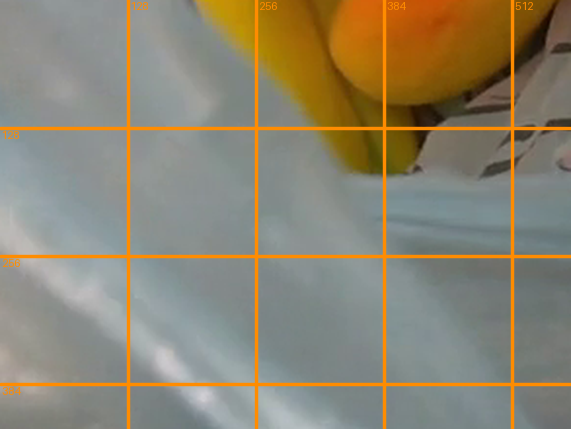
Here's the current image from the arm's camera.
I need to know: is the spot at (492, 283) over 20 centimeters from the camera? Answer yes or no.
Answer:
no
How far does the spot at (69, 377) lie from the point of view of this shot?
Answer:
9.3 centimeters
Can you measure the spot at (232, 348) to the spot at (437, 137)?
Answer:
17.8 centimeters
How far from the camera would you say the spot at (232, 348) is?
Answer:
9.3 centimeters
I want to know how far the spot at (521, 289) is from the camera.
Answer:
15.4 centimeters
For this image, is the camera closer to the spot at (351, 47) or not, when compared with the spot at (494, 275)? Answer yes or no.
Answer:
no
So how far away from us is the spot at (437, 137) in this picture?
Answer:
26.0 centimeters
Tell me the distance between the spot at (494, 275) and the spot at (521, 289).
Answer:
0.6 centimeters
